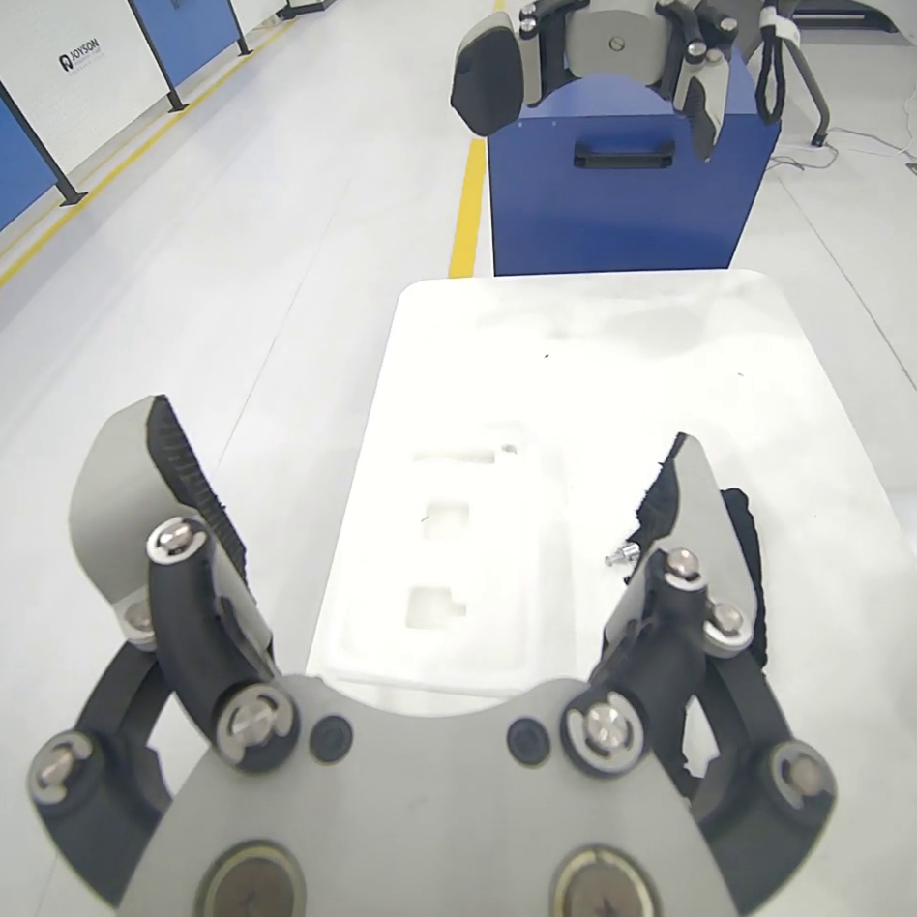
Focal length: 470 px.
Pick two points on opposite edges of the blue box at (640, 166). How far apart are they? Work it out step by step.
Real size ≈ 40.5 cm
Endpoints: (490, 174), (768, 160)
Apparent size = √((768 - 490)² + (174 - 160)²) = 278 px
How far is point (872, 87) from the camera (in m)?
2.352
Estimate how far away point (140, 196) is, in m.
2.617
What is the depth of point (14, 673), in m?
1.071
